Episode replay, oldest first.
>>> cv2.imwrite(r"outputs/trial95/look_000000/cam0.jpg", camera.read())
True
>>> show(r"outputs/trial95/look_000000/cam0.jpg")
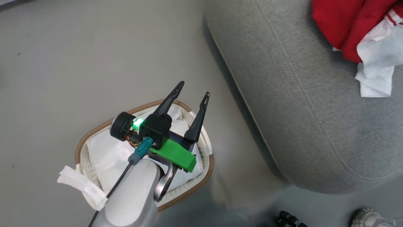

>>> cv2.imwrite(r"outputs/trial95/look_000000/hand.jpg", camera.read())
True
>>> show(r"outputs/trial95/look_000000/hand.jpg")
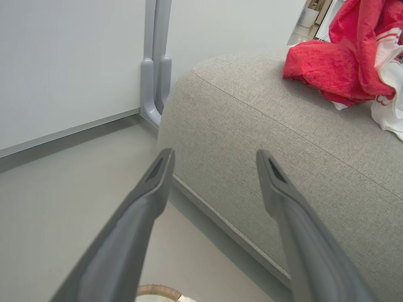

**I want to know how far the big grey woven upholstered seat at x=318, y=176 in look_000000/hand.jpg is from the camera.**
257 millimetres

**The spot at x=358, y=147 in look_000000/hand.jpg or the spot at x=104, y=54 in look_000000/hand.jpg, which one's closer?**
the spot at x=358, y=147 in look_000000/hand.jpg

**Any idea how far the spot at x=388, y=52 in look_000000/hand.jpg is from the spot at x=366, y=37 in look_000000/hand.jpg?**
35 millimetres

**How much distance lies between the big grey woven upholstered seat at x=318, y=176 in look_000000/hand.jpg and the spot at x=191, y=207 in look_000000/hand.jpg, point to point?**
344 millimetres

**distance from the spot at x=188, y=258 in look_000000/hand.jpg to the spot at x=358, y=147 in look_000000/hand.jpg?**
377 millimetres

